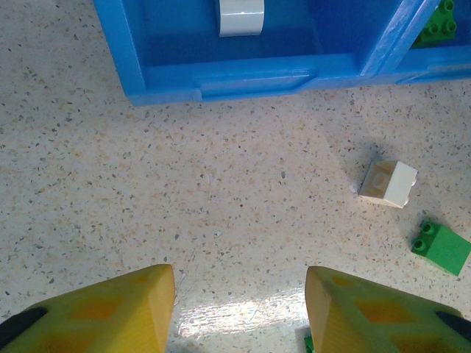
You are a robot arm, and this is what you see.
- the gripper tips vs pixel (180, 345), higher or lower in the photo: higher
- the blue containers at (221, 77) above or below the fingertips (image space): above
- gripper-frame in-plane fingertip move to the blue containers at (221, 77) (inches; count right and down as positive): -0.5, -1.9
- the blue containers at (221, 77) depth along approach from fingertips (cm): 10.5
